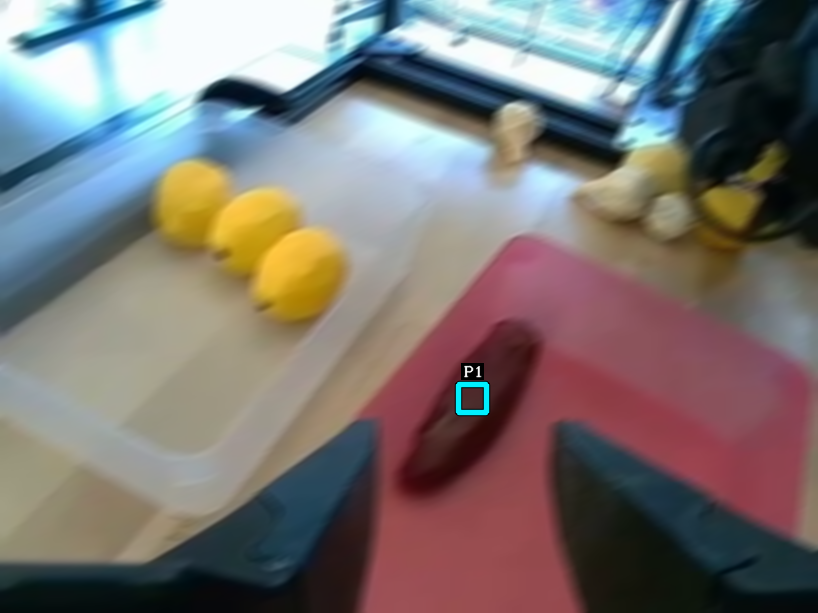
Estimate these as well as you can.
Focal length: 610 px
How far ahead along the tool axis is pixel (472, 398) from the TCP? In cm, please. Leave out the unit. 19.9
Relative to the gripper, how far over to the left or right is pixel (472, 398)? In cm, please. right by 2.4
